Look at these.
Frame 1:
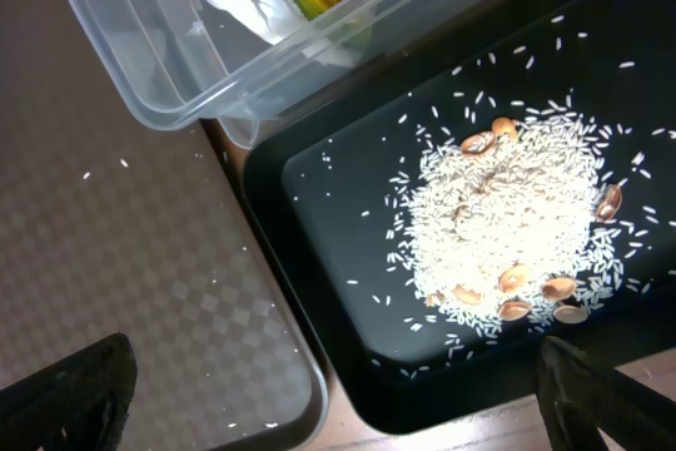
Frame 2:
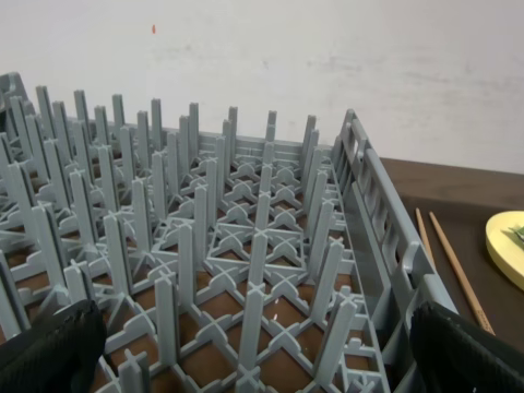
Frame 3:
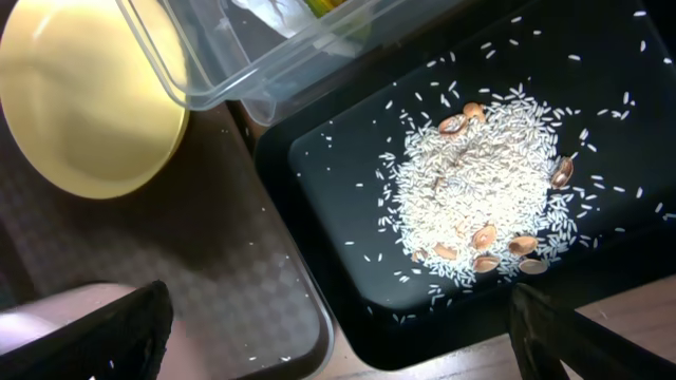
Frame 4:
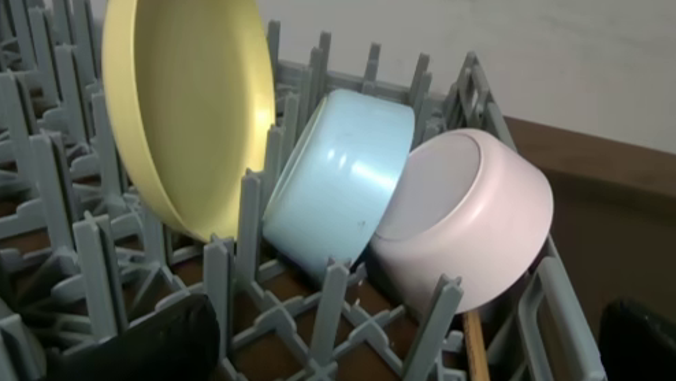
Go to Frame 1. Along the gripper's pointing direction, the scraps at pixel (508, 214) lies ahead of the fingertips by 147 mm.
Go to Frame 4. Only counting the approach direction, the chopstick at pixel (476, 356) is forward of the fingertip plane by 113 mm.
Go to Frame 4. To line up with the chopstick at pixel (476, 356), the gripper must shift right.
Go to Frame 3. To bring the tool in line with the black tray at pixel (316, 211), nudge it left.
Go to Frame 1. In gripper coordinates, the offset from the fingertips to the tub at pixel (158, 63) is 92 mm left, 60 mm up and 158 mm forward.
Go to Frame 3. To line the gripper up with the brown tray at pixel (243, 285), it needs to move 80 mm left.
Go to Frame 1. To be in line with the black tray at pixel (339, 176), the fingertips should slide 5 mm right.
